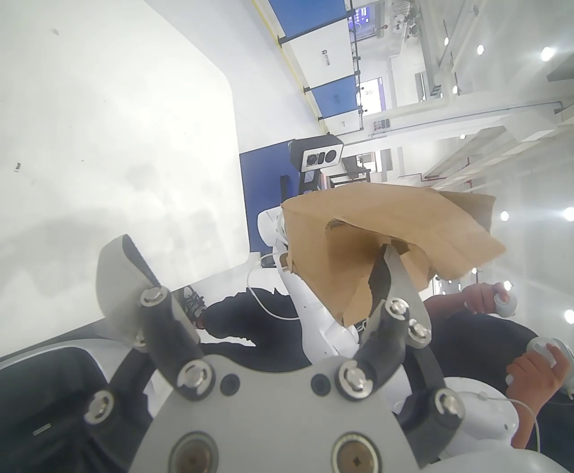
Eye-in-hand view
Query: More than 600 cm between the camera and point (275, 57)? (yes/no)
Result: no
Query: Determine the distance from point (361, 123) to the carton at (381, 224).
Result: roughly 649.7 cm
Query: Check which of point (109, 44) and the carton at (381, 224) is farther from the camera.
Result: point (109, 44)
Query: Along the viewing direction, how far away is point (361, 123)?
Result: roughly 550.5 cm
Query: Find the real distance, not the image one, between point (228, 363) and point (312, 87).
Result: roughly 524.2 cm
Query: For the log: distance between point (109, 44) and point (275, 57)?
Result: roughly 364.4 cm
